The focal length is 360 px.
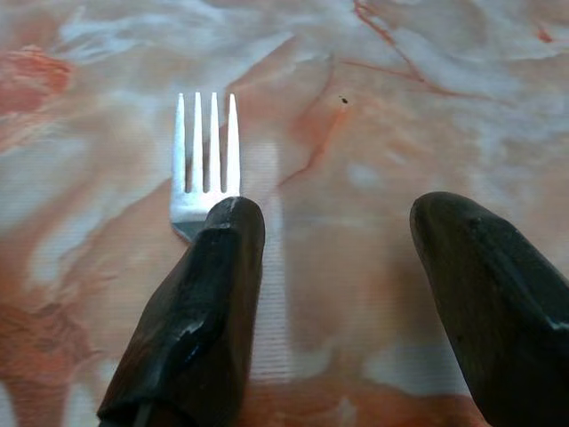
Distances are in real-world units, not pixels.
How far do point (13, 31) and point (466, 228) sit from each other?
20.3 cm

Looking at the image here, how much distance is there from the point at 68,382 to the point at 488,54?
0.231m

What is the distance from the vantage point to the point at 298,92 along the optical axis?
0.518 feet

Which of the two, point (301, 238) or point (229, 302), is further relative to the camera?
point (301, 238)

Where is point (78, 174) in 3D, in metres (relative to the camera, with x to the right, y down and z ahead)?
(-0.070, -0.012, 0.125)

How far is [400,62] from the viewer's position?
17.8 cm

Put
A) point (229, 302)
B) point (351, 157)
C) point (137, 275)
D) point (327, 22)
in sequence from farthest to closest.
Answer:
point (327, 22), point (351, 157), point (137, 275), point (229, 302)

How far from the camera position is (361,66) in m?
0.173

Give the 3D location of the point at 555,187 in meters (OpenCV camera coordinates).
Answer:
(0.112, -0.009, 0.144)

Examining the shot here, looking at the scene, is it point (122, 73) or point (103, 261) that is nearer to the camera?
point (103, 261)

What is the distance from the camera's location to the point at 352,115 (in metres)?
0.154

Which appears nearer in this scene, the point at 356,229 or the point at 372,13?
the point at 356,229

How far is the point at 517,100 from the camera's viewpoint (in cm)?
17.2

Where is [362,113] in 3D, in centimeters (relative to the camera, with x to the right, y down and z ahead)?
(3.5, -4.1, 15.5)

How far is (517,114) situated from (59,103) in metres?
0.201

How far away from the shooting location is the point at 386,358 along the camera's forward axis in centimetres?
10.0

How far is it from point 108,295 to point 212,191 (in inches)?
1.77

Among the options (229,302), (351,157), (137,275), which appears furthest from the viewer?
(351,157)

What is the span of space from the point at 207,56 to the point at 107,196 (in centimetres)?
8.4

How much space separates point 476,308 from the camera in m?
0.070

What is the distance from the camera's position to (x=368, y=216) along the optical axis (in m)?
0.126

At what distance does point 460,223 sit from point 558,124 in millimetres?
134

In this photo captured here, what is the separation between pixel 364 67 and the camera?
173 millimetres
